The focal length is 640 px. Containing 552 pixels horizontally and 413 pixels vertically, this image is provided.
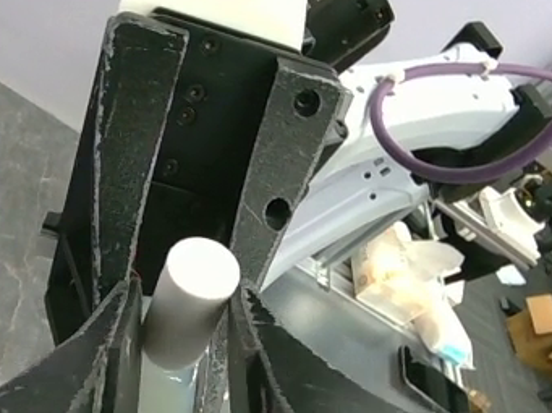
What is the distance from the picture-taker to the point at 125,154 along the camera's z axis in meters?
0.17

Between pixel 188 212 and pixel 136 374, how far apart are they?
9.0 centimetres

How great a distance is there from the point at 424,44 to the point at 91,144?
650mm

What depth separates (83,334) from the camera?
10.3 centimetres

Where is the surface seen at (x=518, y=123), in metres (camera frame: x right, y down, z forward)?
(0.170, -0.058, 0.473)

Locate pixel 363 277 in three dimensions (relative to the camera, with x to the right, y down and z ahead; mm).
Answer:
(128, 107, 978)

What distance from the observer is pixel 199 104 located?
0.19 metres

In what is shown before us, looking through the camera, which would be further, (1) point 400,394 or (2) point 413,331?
(2) point 413,331

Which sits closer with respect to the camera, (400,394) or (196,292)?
(196,292)

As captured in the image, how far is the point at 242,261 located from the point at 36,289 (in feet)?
1.61

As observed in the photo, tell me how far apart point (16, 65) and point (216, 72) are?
0.67 meters

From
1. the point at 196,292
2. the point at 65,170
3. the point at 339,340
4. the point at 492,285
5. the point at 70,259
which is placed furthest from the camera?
the point at 492,285

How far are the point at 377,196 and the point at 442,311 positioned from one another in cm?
55.2

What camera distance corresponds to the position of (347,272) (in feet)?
3.28

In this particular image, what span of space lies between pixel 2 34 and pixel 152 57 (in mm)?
671

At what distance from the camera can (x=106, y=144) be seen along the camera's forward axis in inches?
6.74

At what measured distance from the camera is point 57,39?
2.466 ft

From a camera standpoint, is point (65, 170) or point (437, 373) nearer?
point (65, 170)

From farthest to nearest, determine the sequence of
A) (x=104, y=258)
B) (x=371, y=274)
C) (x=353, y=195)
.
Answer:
1. (x=371, y=274)
2. (x=353, y=195)
3. (x=104, y=258)

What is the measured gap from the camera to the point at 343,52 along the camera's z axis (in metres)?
0.27

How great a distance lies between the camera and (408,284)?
38.52 inches

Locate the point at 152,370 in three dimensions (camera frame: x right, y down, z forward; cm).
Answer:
(-2.9, 3.8, 14.5)

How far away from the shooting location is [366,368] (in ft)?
2.94
